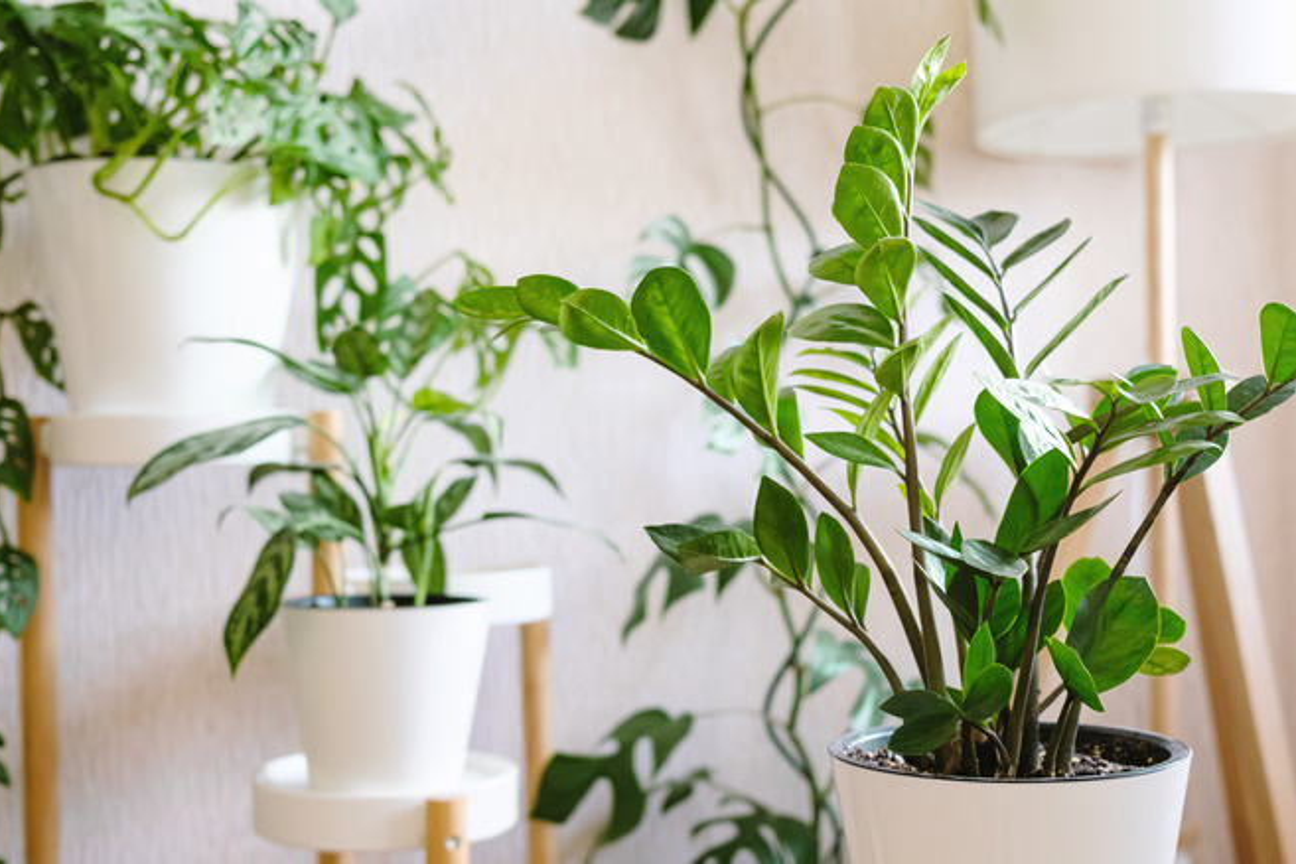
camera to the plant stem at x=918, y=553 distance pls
1.21 meters.
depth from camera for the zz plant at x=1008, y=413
1.20 meters.
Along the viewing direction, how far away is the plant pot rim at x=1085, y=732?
1.25 meters.
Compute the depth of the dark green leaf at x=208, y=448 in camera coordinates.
1.60 meters.
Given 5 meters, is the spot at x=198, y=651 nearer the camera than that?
Yes.
